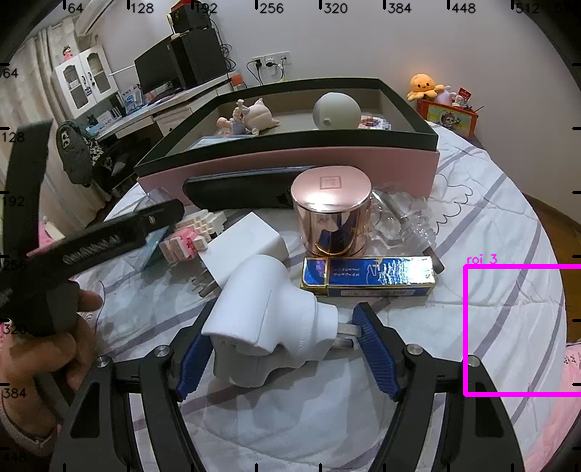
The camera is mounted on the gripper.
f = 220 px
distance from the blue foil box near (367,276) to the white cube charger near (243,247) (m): 0.08
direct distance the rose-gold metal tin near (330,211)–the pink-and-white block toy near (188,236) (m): 0.10
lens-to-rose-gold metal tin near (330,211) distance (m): 0.11
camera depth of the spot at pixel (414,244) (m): 0.12
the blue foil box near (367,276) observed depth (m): 0.12
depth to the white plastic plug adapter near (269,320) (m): 0.08
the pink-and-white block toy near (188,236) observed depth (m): 0.14
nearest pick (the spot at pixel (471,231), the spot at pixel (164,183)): spot at pixel (471,231)
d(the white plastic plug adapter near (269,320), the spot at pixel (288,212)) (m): 0.11
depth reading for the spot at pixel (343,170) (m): 0.12
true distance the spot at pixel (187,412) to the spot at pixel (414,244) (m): 0.17
